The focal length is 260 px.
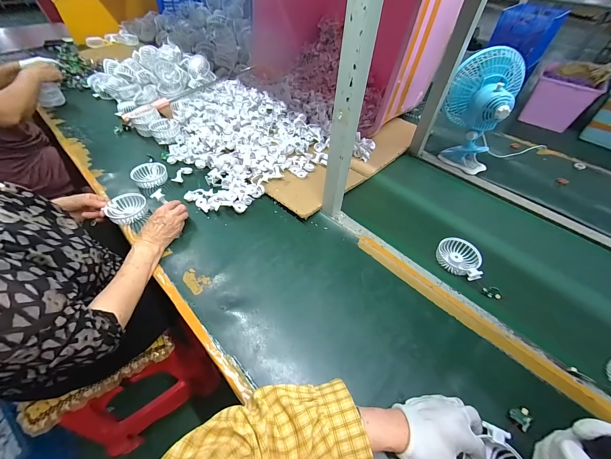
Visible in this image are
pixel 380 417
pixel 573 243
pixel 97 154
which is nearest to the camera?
pixel 380 417

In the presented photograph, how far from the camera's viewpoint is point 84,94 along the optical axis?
1.08 m

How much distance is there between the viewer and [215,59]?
3.527 feet

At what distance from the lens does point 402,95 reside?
2.837ft

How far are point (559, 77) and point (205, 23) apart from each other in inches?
79.13

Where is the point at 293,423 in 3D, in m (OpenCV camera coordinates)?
(-0.015, 0.251, 0.338)

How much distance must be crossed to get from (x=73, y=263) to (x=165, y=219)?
0.17 meters

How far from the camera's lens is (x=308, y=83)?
38.36 inches

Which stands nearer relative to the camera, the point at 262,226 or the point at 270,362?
the point at 270,362

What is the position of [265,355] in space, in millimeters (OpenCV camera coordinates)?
(-72, 225, 465)

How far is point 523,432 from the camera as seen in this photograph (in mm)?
387

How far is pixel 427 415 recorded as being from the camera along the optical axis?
364mm

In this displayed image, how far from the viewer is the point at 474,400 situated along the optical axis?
42.5 cm

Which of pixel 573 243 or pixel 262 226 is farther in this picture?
pixel 573 243

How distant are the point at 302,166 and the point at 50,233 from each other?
566mm

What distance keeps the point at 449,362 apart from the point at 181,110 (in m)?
1.08

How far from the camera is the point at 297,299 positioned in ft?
1.74

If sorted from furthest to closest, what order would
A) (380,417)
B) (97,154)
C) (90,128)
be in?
(90,128), (97,154), (380,417)

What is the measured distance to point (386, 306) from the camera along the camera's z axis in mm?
527

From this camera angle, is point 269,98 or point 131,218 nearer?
point 131,218

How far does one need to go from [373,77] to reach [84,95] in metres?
1.19

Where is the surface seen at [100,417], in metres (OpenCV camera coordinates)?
(-0.596, 0.546, 0.761)

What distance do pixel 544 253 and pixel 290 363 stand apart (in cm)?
88.9
